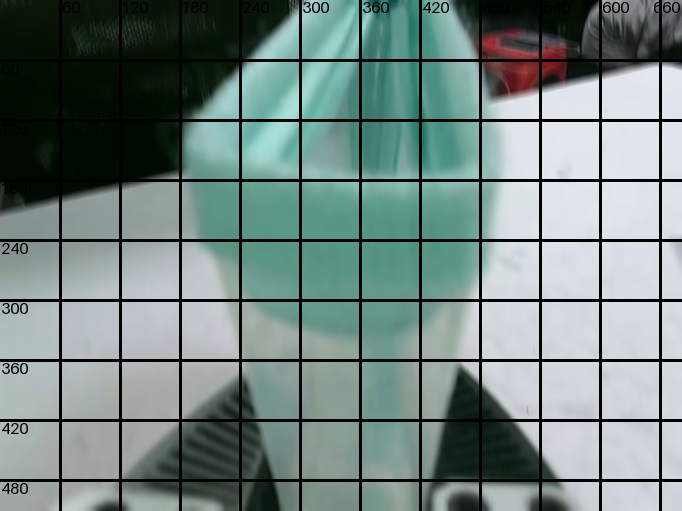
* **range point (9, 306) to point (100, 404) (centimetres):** 13.0
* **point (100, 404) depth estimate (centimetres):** 27.6
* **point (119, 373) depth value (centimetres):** 29.0
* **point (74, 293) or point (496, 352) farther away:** point (74, 293)
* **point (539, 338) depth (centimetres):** 28.0
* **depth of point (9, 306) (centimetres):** 34.3
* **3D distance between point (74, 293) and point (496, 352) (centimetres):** 29.0
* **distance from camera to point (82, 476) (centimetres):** 24.4
